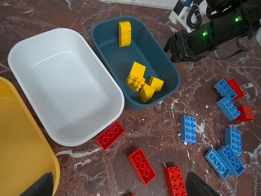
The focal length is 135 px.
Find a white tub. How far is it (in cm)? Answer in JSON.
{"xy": [65, 89], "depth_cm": 33.5}
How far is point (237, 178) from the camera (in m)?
0.354
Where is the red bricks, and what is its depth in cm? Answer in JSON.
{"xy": [142, 166], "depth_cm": 29.8}
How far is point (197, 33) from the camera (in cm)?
31.6
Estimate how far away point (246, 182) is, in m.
0.355
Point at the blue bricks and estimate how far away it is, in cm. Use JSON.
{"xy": [188, 129], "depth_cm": 34.7}
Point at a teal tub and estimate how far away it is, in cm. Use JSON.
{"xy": [146, 47], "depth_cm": 40.3}
